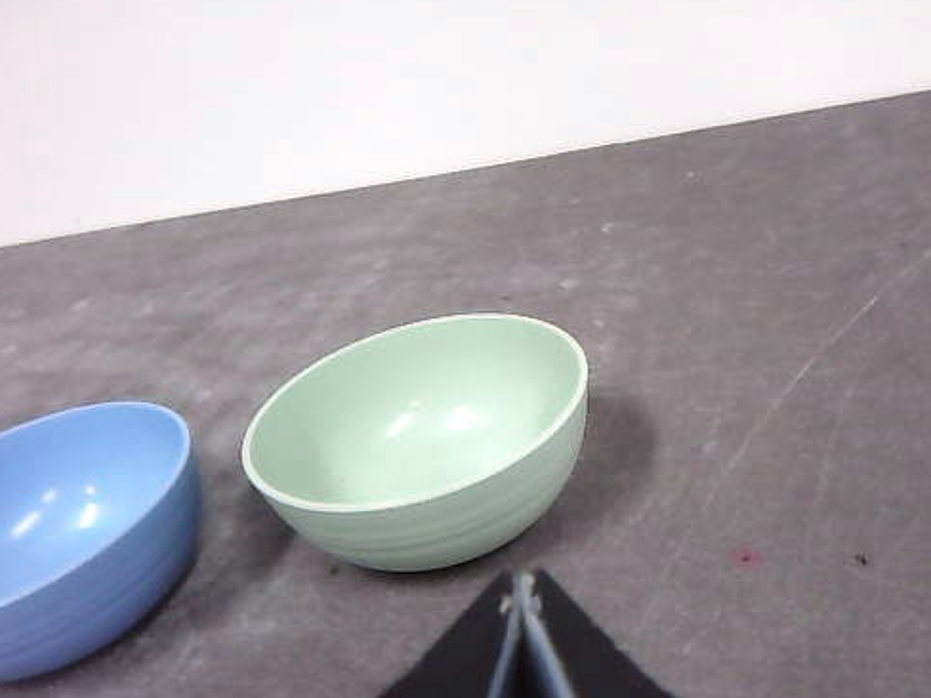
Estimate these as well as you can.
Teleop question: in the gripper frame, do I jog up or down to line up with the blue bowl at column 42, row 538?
down
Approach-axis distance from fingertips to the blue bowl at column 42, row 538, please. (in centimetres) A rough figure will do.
23 centimetres
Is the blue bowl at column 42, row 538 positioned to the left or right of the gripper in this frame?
left
